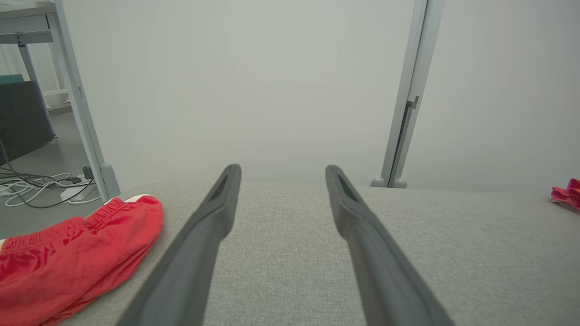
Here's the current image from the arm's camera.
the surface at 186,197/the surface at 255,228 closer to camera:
The surface at 255,228.
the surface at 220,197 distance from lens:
8.2 cm.
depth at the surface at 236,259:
25.6 cm.
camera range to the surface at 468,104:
60.5 cm.
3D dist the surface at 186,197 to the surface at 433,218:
40.4 cm.
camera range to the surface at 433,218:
33.2 cm.
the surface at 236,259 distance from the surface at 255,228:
5.6 cm.
